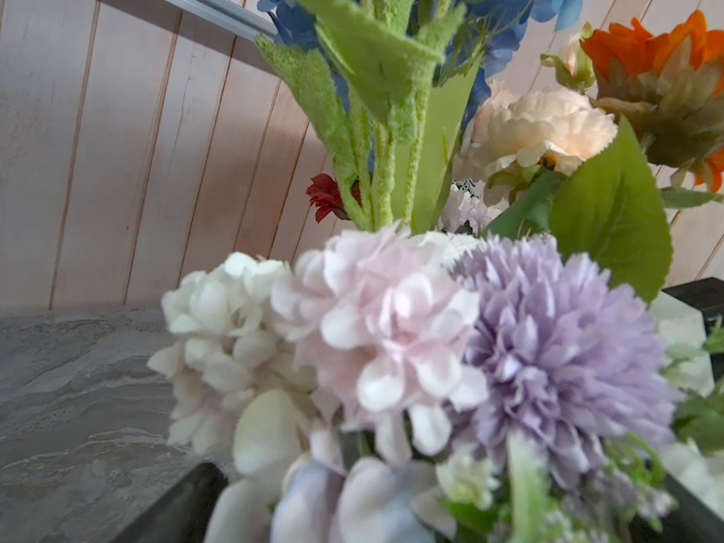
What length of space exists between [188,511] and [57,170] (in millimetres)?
540

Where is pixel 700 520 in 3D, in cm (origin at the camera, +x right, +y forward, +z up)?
(5.8, 6.3, -4.0)

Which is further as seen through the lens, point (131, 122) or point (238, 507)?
point (131, 122)

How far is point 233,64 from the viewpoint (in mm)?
556

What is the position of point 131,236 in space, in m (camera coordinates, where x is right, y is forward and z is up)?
(-0.299, 0.589, 0.046)

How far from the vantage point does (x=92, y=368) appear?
0.488 m

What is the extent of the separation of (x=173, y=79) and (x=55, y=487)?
411 mm

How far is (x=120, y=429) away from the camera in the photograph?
43.8 cm

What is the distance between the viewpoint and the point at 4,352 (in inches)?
18.52

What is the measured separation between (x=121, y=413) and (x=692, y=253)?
0.740 m

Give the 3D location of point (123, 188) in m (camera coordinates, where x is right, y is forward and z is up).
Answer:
(-0.292, 0.554, 0.100)

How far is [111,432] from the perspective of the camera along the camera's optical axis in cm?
43.2

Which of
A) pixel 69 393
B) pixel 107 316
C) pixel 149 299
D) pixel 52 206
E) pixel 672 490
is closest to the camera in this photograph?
pixel 672 490

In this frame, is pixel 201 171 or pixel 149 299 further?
pixel 149 299

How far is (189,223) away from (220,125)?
5.46 inches

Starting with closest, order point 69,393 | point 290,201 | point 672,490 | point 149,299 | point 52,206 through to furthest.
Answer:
point 672,490 < point 69,393 < point 52,206 < point 149,299 < point 290,201

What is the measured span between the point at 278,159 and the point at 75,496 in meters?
0.451

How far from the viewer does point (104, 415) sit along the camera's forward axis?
446mm

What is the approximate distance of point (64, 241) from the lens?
546 mm

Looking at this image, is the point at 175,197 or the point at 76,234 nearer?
the point at 76,234

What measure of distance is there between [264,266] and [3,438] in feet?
1.428

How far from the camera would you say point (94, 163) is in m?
0.524

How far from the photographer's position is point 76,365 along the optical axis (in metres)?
0.486
